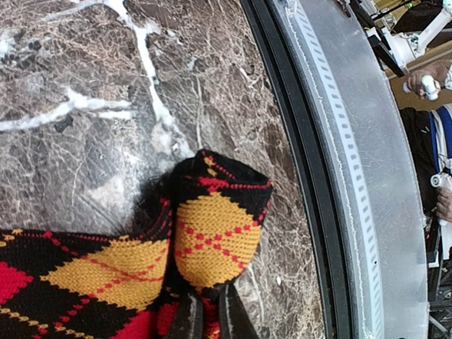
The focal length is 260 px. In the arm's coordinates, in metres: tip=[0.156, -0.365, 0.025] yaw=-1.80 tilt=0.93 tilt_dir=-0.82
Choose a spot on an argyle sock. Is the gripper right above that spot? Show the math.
Argyle sock: at (220, 197)
Where the gripper would land: (187, 289)
Offset right in the image ≈ -0.006 m (as if seen from straight overhead; perspective puts the point's pixel right of the landing spot)
Offset up in the image ≈ 0.036 m
Image right, in the arm's axes = (cos(yaw), sin(yaw)) = (cos(-1.80), sin(-1.80)) = (-0.227, -0.974)
Image up, in the arm's axes = (-sin(yaw), cos(yaw)) = (0.974, -0.227)
Move = offset right × image right + offset up × image up = -0.006 × (-0.227, -0.974) + 0.036 × (0.974, -0.227) = (0.036, -0.002) m
New position = tip + move = (0.156, -0.365) + (0.036, -0.002) = (0.192, -0.367) m
Length of the move = √(0.036² + (-0.002)²) = 0.036 m
Lined up (within 0.02 m)? 0.036 ≥ 0.02, so no
